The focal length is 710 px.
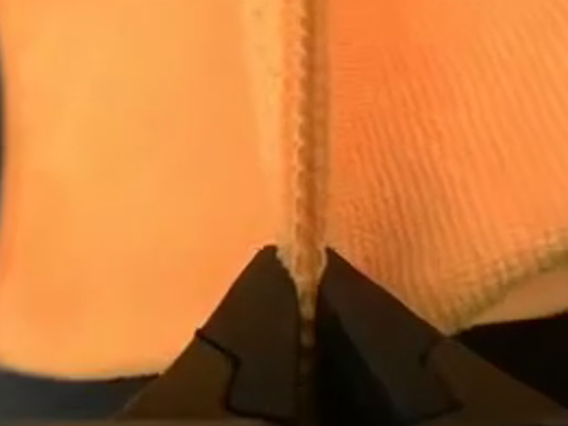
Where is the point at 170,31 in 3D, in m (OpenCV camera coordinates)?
(-0.031, -0.049, 0.186)

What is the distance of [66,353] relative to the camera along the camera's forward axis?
0.604ft

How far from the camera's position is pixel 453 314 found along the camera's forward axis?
0.137 m

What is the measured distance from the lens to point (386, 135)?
0.148 metres

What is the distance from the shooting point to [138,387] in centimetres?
18.2

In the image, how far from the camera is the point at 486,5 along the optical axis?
14.6 cm

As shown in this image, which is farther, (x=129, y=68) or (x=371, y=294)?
(x=129, y=68)

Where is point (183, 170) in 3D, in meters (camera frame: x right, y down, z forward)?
(-0.026, -0.011, 0.176)

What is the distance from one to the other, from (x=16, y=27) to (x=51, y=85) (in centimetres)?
2.6

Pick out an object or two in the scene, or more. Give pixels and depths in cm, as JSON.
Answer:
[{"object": "orange towel", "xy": [514, 68], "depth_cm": 14.1}]

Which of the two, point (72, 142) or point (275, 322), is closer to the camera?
point (275, 322)

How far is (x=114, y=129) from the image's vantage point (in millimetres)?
189

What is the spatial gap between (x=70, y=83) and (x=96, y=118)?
16 millimetres

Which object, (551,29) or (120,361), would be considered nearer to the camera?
(551,29)

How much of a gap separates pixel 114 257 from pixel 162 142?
32mm

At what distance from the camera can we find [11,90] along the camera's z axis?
0.680ft

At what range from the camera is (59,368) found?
18.5 cm
